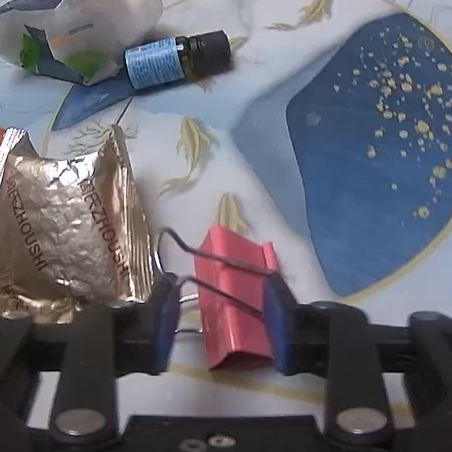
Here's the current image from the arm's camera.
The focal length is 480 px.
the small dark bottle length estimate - 6.1 cm.
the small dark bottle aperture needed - 2.5 cm.
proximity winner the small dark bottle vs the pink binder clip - The pink binder clip.
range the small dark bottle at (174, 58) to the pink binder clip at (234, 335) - 16.7 cm.
